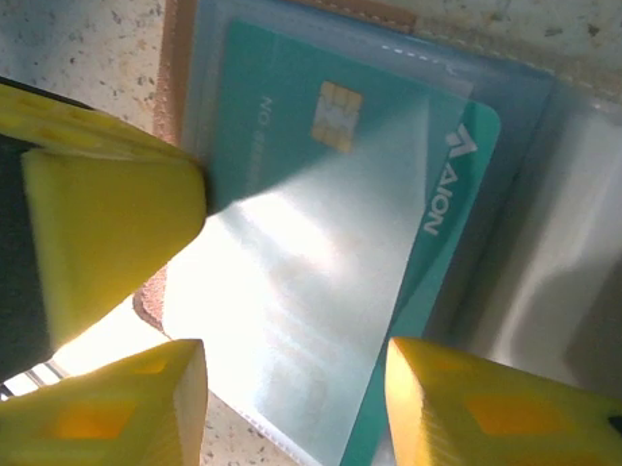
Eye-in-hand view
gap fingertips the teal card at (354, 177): 1.4 in.
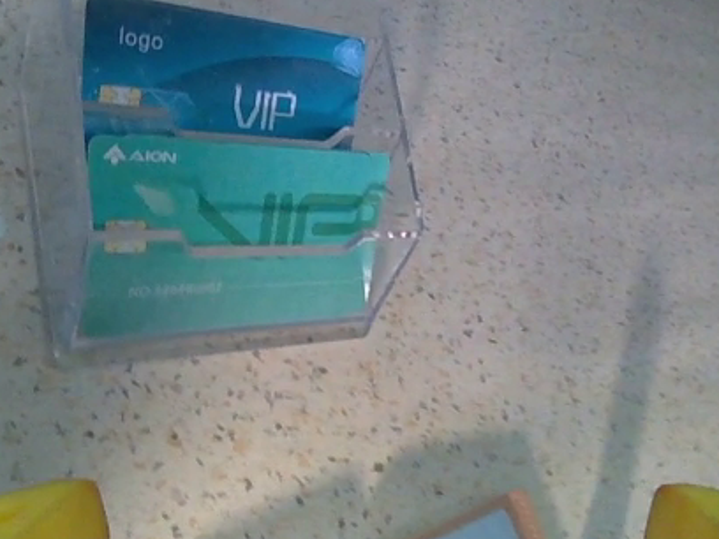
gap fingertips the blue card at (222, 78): 5.7 in.
